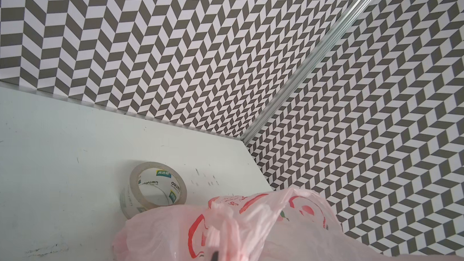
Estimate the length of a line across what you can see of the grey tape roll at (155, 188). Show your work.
True size ≈ 10.4 cm
Edge pixels: (121, 194), (181, 178)
Size in the image = √((181 - 121)² + (194 - 178)²) = 62 px
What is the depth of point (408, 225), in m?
0.497
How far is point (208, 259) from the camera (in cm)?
9.5
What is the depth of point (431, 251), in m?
0.463
